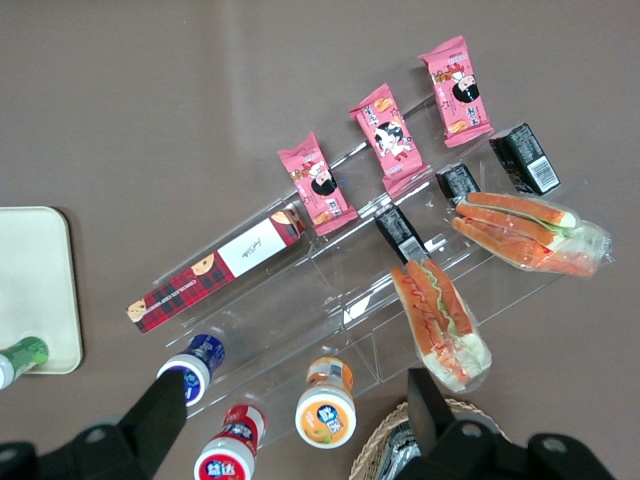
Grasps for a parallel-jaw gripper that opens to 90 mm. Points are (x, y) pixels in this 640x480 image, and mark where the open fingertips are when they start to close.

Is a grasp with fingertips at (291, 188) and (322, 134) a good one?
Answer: Yes

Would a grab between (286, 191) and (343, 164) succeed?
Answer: No

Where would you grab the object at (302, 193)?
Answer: [[283, 179], [349, 184]]

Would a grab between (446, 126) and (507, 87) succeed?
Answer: No

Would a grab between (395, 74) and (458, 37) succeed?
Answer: No

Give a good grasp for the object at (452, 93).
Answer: [[423, 115], [478, 79]]

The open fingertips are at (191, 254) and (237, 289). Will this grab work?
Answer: Yes

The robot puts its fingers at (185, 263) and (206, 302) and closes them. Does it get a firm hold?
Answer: Yes

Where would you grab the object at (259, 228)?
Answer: [[205, 249], [231, 289]]

